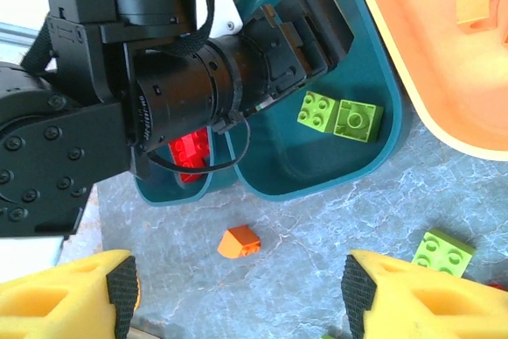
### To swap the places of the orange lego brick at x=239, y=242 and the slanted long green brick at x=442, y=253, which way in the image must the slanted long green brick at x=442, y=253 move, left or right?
Left

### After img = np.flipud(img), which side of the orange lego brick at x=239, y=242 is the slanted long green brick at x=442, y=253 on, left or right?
Right

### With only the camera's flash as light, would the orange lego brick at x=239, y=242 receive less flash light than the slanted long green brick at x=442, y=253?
Yes

